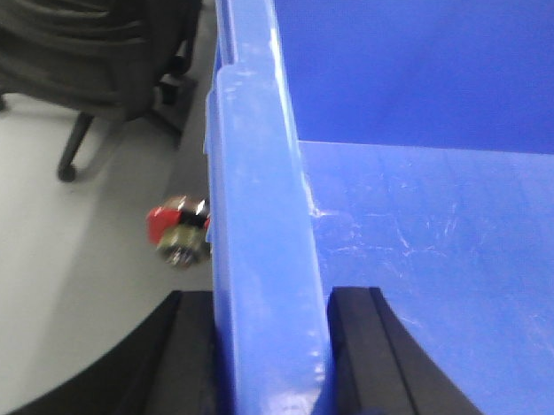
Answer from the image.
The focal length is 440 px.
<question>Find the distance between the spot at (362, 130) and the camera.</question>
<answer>12.3 in</answer>
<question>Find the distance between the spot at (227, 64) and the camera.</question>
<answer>4.9 in</answer>
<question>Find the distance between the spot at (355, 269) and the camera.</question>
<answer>11.2 in</answer>
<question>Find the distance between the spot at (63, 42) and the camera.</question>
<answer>32.6 in</answer>
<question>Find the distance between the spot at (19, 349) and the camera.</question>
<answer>43.3 in</answer>
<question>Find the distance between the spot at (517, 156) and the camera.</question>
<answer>14.6 in</answer>
